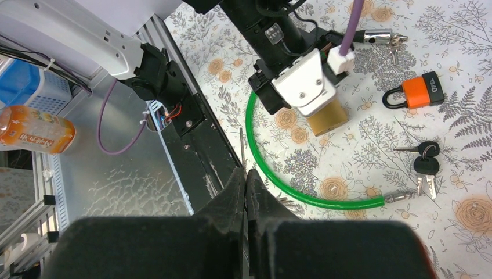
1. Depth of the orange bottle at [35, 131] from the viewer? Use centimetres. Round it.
I'd estimate 62 centimetres.
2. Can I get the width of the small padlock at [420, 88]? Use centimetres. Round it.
I'd say 4 centimetres.
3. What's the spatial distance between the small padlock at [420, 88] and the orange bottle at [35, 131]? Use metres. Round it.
Around 0.82 metres.
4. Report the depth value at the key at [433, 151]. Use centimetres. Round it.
The key at [433, 151] sits about 33 centimetres away.
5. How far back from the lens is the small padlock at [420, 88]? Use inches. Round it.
About 14 inches from the camera.
